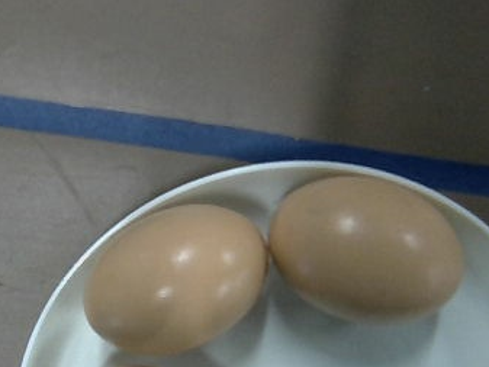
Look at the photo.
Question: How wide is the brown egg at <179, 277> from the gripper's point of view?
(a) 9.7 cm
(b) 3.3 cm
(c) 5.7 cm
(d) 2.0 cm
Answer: c

